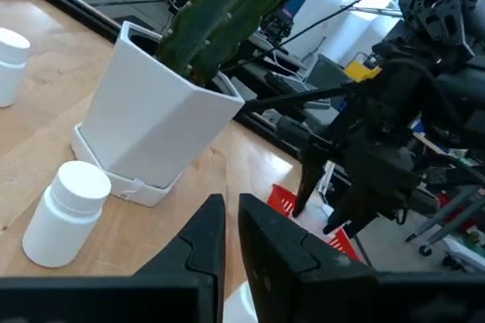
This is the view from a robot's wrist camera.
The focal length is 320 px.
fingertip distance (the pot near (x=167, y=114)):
17 centimetres
